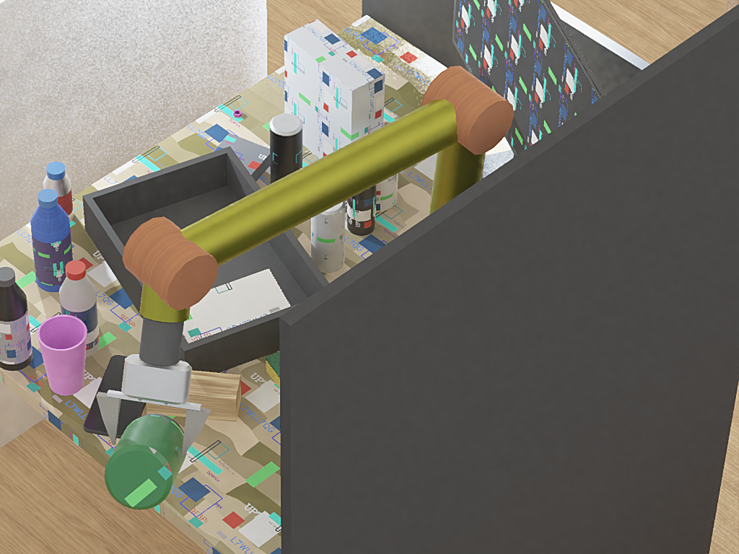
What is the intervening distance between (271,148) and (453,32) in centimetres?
39.5

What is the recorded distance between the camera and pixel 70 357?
396.3cm

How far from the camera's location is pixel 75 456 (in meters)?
5.06

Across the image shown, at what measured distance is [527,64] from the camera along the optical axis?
13.500ft

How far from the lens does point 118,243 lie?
13.645ft

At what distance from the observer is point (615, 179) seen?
374.9 cm

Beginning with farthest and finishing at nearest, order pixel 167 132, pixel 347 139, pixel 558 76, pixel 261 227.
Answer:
pixel 167 132 > pixel 347 139 > pixel 558 76 > pixel 261 227

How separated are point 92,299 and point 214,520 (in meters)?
0.40

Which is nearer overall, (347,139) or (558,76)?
(558,76)

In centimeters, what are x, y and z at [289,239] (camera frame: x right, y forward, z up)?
(-12.6, 417.4, 5.8)

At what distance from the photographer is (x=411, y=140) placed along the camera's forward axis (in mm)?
3541

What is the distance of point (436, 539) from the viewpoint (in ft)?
12.93

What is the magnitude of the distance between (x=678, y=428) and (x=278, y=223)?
44.83 inches

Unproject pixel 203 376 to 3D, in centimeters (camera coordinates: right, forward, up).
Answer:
(-24.8, 399.5, -15.0)

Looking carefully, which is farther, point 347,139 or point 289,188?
point 347,139

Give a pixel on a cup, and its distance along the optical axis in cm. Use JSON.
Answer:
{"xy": [63, 353], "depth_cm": 395.1}

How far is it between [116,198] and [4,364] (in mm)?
359

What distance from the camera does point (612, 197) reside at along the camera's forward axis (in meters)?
3.77

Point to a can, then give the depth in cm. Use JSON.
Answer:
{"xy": [285, 146], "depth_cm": 427.7}
